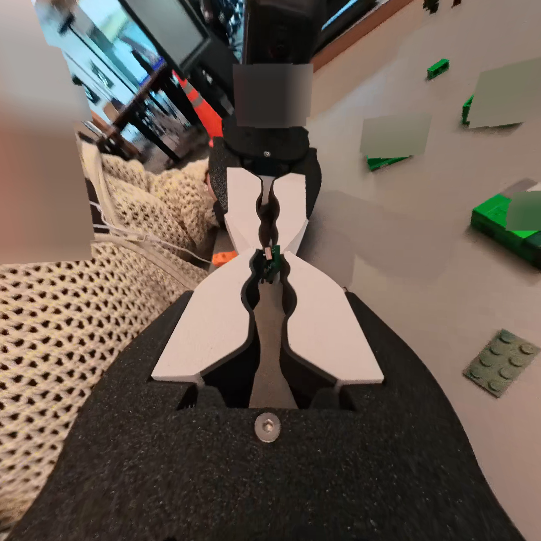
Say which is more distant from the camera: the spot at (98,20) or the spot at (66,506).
the spot at (98,20)
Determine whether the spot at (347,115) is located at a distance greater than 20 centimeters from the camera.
yes
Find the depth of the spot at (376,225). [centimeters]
19.7 centimeters
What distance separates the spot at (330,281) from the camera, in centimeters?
10.0 centimeters
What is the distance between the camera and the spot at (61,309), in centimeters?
16.2 centimeters
